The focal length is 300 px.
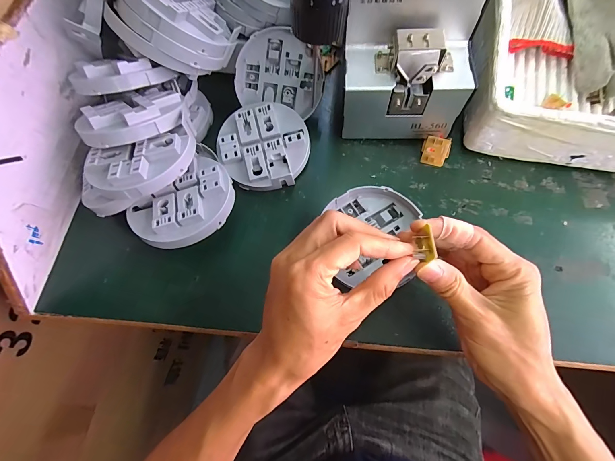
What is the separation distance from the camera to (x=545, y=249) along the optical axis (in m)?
0.300

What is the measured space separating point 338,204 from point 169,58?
0.216 m

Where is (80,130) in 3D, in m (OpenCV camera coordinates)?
(-0.206, -0.091, 0.275)

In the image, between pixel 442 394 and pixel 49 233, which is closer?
pixel 49 233

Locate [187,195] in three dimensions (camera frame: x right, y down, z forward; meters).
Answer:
(-0.115, -0.034, 0.289)

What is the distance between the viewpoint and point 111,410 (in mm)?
604

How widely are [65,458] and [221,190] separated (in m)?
0.480

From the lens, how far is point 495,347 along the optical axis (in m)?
0.201

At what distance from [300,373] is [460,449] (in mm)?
351

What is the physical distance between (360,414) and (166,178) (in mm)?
408

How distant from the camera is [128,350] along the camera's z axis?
0.594 meters

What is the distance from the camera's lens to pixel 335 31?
0.607 feet

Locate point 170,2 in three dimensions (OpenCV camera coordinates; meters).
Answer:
(-0.122, -0.202, 0.268)

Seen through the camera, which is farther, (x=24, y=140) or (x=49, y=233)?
(x=49, y=233)

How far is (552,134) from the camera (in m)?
0.283

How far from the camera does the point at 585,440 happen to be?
0.200 m

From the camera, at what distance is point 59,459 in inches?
16.89

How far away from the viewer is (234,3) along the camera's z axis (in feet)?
1.058

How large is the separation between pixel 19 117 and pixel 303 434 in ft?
1.595

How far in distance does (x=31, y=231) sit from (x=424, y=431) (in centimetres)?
51.8

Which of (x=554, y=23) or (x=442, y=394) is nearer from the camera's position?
(x=554, y=23)

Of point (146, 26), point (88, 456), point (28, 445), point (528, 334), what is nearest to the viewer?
point (528, 334)

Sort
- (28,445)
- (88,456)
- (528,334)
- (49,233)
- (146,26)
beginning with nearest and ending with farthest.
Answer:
(528,334)
(146,26)
(49,233)
(28,445)
(88,456)
